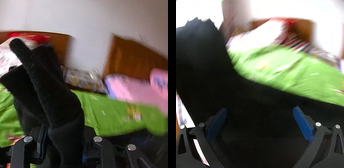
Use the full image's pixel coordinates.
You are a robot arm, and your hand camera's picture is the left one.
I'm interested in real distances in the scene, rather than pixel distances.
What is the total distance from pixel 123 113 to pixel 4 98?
53.5 cm

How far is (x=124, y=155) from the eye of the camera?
65 millimetres

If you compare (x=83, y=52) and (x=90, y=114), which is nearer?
(x=90, y=114)

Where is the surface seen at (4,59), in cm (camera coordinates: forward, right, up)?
(97.1, -82.8, 27.8)

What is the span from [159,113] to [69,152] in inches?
31.18

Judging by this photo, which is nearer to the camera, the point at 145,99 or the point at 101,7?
the point at 145,99

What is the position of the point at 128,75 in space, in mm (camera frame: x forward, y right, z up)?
(1633, 692, 141)

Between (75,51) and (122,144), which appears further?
(75,51)

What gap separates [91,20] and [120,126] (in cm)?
148.3

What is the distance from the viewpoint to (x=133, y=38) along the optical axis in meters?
1.606

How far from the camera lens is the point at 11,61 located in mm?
963

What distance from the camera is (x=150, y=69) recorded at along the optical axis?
166.4 centimetres

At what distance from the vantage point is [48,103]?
0.065m

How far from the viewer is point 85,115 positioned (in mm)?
439

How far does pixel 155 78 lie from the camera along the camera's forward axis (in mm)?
1559

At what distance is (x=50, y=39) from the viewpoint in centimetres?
145.0

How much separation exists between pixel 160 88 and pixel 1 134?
182.1 cm
